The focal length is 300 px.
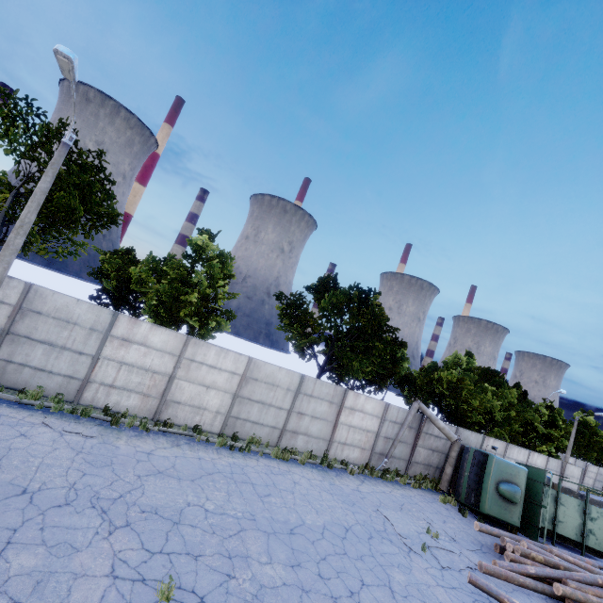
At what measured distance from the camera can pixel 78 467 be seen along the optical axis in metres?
8.08

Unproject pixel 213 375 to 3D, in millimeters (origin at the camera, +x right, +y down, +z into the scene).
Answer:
(-3924, 3294, 13430)

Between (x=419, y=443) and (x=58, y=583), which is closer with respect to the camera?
(x=58, y=583)

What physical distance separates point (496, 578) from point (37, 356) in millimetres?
18059

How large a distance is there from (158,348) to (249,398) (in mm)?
4617

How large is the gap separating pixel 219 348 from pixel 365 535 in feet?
29.0

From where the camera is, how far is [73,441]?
360 inches

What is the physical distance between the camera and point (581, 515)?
53.7 ft

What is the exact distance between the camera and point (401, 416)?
17.8m

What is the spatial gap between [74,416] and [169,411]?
329 cm

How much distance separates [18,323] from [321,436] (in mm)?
13727

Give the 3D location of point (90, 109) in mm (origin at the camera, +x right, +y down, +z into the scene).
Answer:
(-51117, -46543, 73188)

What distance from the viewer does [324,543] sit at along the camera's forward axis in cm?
888

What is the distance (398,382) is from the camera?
24.7 metres

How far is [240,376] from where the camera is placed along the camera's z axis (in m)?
13.9

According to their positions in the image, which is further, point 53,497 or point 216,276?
point 216,276

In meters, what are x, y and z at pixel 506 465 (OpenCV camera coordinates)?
(10.48, 8.41, 15.42)

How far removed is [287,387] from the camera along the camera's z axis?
14859 millimetres

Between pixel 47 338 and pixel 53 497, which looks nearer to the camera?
pixel 53 497

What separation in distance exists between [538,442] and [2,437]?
125 ft

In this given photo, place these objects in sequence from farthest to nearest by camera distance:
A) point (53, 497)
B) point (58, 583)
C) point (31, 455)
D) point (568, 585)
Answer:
1. point (568, 585)
2. point (31, 455)
3. point (53, 497)
4. point (58, 583)

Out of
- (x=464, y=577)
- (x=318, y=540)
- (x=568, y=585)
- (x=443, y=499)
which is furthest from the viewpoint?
(x=443, y=499)

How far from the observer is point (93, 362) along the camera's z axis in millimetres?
11594
